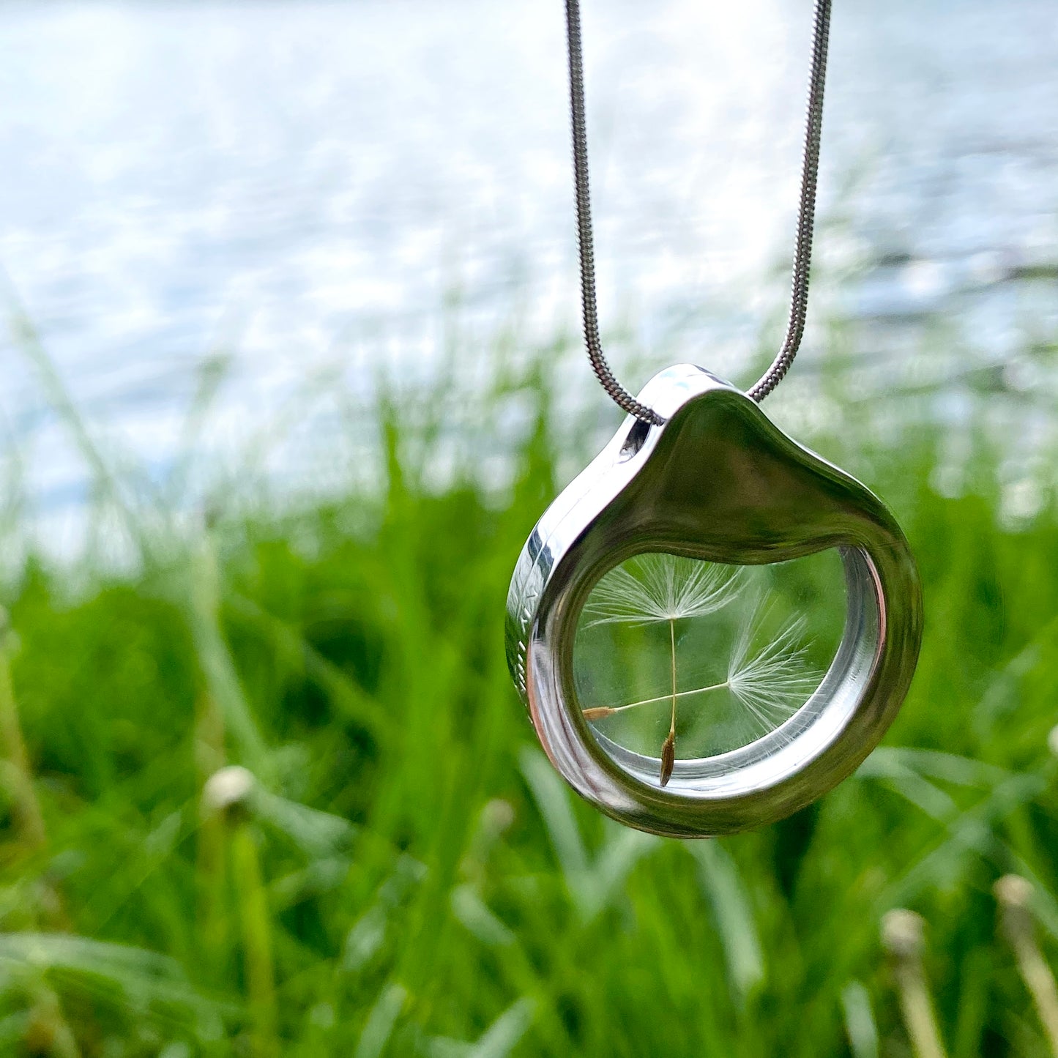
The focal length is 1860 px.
Question: Work out how far the seed stem at [646, 701] is from the camera's viewpoint. (Unit: centimetres) Roughly is fine. Digits only.
Answer: 15

Question: Where along the depth axis is the pendant at [712, 619], counting from the camera (centimetres)? Roughly is fine. Digits only.
Answer: 15

Question: Looking at this photo, what's the depth of the surface at [899, 608] (centimetres)? Roughly is fine. Digits only.
Answer: 15

Question: Let me know the depth of the surface at [577, 685]. (Unit: centimetres) Roughly is fine. Digits only.
Answer: 14

Question: What's the 3D distance the pendant at [712, 619] to the seed stem at [646, 701] (centimetres)? Roughly is fine. Digits only.
Answer: 1

Question: The surface at [550, 587] — depth (centimetres)? Roughly is fine. Digits only.
Answer: 14

Question: Let me know the depth of the surface at [659, 676]. (Unit: centimetres) Roughly is fine. Digits only.
Answer: 15

